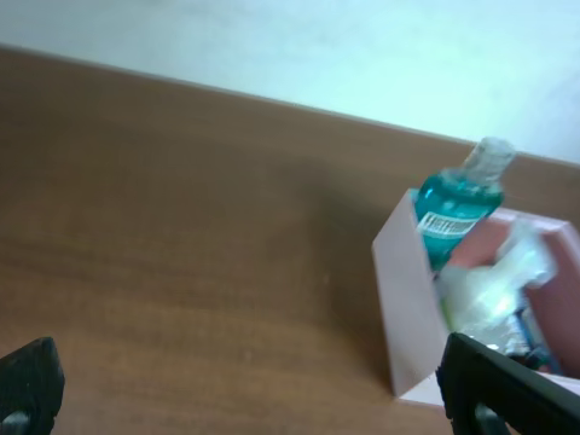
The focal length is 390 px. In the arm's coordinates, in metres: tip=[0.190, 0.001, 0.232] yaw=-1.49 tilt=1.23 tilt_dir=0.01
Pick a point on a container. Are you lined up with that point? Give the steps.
Container: at (399, 302)
Where the gripper would land if lowered straight down: below the image
Offset right in the image ≈ 0.189 m
Offset up in the image ≈ 0.167 m
Image right, in the arm's axes = (cos(yaw), sin(yaw)) = (cos(-1.49), sin(-1.49)) = (0.081, -0.997)
Image up, in the arm's axes = (-sin(yaw), cos(yaw)) = (0.997, 0.081)
Move = offset right × image right + offset up × image up = 0.189 × (0.081, -0.997) + 0.167 × (0.997, 0.081) = (0.182, -0.175) m
Target = tip + move = (0.190, 0.001) + (0.182, -0.175) = (0.372, -0.174) m
Distance to move = √(0.182² + (-0.175)²) = 0.252 m
Lined up (within 0.02 m)? 0.252 ≥ 0.02, so no
